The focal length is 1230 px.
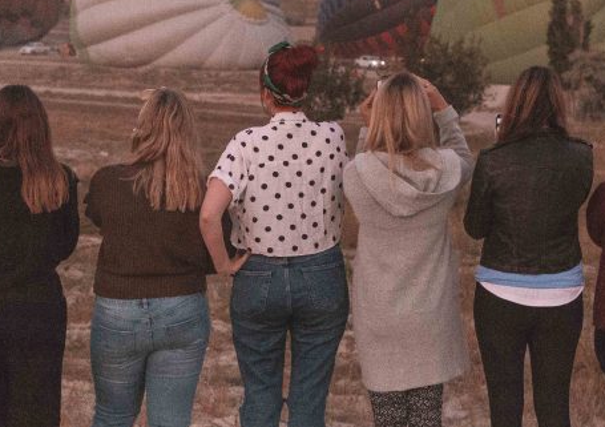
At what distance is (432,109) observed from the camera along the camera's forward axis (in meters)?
4.39

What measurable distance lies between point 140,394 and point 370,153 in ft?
3.89

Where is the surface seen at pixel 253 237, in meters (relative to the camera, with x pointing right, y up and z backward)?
(-0.17, -0.08, -4.29)

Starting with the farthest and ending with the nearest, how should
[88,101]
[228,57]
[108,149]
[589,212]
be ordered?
[228,57] → [88,101] → [108,149] → [589,212]

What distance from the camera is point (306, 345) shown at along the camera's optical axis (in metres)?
4.40

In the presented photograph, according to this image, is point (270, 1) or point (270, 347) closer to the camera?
point (270, 347)

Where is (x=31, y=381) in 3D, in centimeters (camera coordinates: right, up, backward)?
(-92, -57, -434)

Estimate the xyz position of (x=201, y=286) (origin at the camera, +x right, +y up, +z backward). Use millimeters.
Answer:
(-347, -252, -4348)

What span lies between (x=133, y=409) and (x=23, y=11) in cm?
4358

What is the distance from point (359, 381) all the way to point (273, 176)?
3.49 m

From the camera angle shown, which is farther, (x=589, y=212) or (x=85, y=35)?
(x=85, y=35)

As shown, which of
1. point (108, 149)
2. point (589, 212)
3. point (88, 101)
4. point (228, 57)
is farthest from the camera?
point (228, 57)

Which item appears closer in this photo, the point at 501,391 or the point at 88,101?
the point at 501,391

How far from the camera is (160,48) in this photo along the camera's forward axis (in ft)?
121

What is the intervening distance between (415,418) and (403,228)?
0.69 metres

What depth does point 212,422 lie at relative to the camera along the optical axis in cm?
654

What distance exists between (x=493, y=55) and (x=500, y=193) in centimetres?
2838

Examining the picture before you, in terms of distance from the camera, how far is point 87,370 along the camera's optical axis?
7.70 metres

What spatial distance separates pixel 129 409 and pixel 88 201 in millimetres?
748

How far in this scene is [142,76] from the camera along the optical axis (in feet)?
118

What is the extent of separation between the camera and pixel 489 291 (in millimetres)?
4253

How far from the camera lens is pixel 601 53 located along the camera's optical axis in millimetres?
29373

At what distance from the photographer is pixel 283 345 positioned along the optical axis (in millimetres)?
4474
